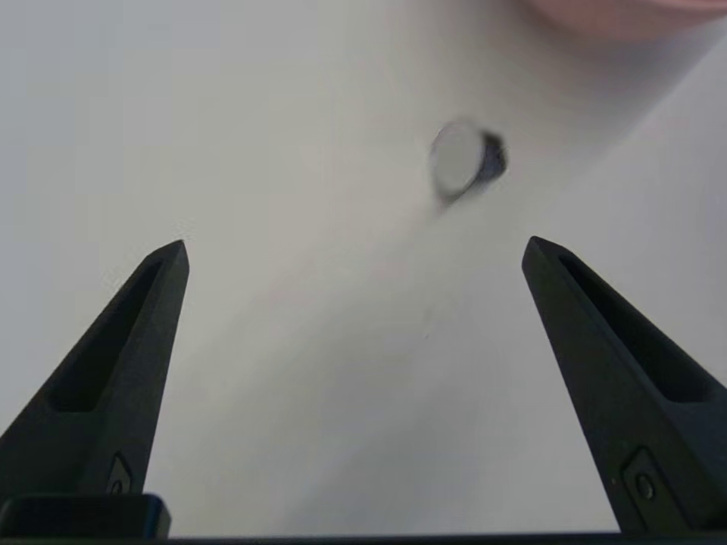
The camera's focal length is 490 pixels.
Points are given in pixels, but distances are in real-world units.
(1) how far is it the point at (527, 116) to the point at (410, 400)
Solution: 17 cm
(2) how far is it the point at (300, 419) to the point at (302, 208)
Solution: 11 cm
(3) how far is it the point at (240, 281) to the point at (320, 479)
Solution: 11 cm
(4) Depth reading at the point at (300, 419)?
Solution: 24 cm
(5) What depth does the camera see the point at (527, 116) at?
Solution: 27 cm
